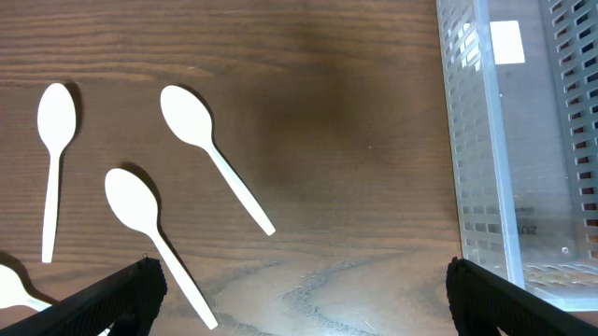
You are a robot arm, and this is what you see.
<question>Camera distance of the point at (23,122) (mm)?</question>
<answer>302</answer>
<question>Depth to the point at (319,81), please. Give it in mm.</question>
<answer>299</answer>
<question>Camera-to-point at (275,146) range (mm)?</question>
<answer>291</answer>
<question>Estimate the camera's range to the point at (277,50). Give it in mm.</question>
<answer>305</answer>
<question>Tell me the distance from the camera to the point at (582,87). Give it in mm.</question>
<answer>262</answer>
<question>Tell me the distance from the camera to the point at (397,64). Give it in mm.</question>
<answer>300</answer>
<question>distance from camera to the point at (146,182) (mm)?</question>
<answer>289</answer>
